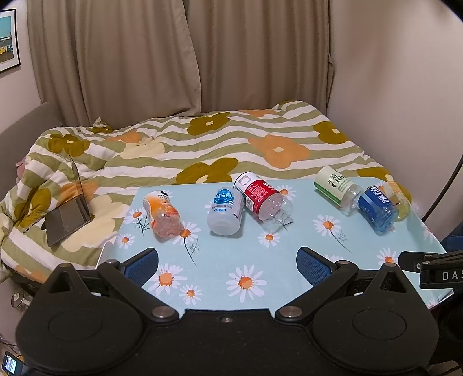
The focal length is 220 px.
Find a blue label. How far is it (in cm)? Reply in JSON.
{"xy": [224, 196], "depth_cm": 38.9}
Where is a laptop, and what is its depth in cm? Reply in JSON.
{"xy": [71, 216], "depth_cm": 70.1}
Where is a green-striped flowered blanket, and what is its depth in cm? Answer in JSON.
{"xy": [288, 141], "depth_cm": 101.3}
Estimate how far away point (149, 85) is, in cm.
124.2
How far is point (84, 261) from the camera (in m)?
0.593
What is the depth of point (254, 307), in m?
0.292
